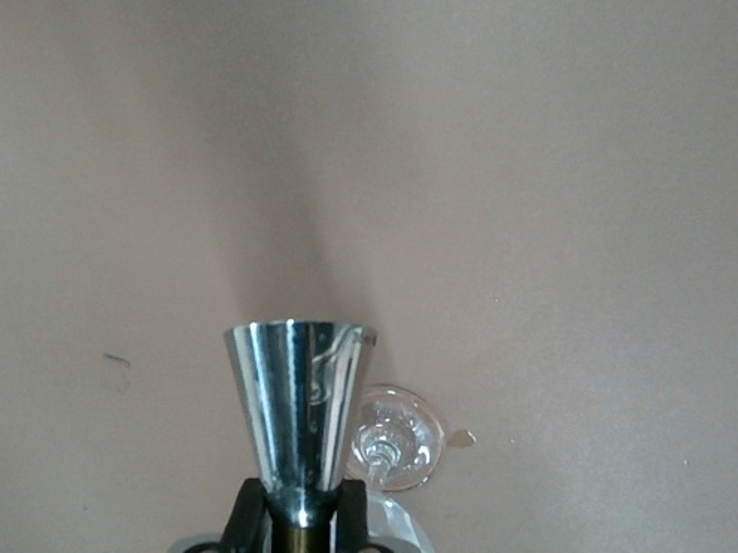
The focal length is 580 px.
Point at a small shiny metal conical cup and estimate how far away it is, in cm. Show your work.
Location: (298, 370)
Endpoints: (300, 321), (300, 526)
Span in the image = 526 - 321 = 205 px
True span: about 4.9 cm
Depth = focal length * true span / span in the image = 580 * 4.9 / 205 = 13.9 cm
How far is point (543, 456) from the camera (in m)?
0.334
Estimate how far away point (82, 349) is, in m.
0.382
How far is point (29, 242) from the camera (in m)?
0.371
